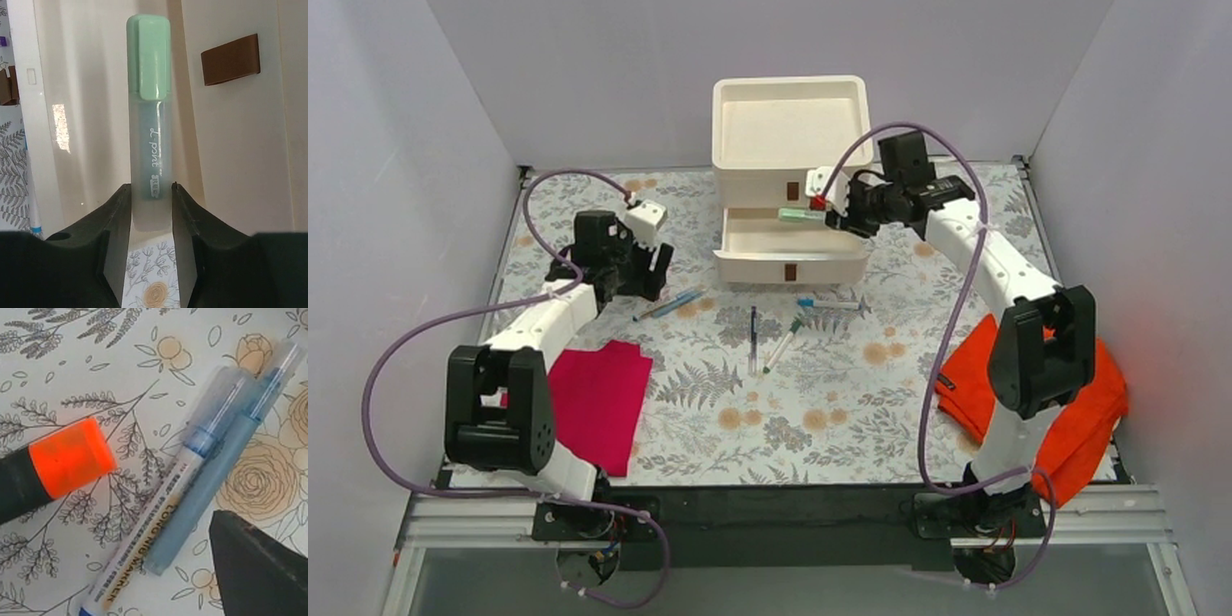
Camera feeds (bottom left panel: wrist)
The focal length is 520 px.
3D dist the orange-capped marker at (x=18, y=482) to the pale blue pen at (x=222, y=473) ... 9.0 cm
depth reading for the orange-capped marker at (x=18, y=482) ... 22.5 cm
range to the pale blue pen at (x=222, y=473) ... 23.0 cm
